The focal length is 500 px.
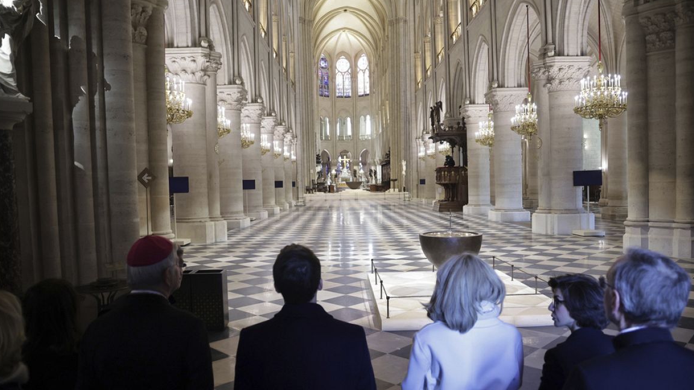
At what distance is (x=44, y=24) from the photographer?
557 centimetres

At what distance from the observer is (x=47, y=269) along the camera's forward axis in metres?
5.50

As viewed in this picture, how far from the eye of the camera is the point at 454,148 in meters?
29.2

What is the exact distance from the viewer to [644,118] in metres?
9.93

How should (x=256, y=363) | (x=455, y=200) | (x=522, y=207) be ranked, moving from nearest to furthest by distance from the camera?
(x=256, y=363) < (x=522, y=207) < (x=455, y=200)

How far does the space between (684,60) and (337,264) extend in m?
7.57

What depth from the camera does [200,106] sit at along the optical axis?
13.2 m

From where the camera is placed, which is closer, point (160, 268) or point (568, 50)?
point (160, 268)

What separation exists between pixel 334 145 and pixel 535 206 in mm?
52840

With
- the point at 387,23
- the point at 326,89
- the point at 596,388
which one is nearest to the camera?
the point at 596,388

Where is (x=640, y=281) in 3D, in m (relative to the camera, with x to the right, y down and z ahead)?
(0.93, 0.27, 1.59)

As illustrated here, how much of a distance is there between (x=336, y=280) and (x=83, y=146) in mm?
4179

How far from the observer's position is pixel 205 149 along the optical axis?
1329 centimetres

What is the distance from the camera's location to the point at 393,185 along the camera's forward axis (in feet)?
170

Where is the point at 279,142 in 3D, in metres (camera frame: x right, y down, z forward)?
(-3.72, -2.89, 27.44)

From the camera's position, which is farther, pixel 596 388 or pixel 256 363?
pixel 256 363

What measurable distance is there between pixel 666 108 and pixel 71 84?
10.2m

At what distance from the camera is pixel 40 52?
5.49 metres

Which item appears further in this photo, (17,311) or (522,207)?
(522,207)

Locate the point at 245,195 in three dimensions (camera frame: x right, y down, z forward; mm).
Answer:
(-4321, 40, 21250)

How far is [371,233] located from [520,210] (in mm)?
6797

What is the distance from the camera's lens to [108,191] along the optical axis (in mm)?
6672

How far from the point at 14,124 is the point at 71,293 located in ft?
11.6
